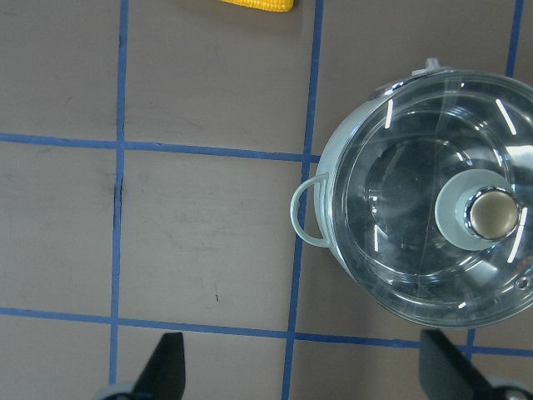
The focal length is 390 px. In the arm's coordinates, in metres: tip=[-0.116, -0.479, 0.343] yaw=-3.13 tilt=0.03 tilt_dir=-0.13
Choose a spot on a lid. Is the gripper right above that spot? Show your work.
Lid: pixel (399, 209)
Where the gripper would land: (286, 218)
Offset right in the picture ≈ 0.132 m
Offset up in the picture ≈ 0.016 m
Picture right, in the arm's axes = (cos(yaw), sin(yaw)) = (cos(-3.13), sin(-3.13)) = (-1.000, -0.012)
Picture up, in the arm's axes = (-sin(yaw), cos(yaw)) = (0.012, -1.000)
Move = offset right × picture right + offset up × picture up = 0.132 × (-1.000, -0.012) + 0.016 × (0.012, -1.000) = (-0.132, -0.018) m
Goal = tip + move = (-0.116, -0.479) + (-0.132, -0.018) = (-0.248, -0.497) m
Distance to move = √((-0.132)² + (-0.018)²) = 0.133 m
Lined up (within 0.02 m)? 0.133 ≥ 0.02, so no
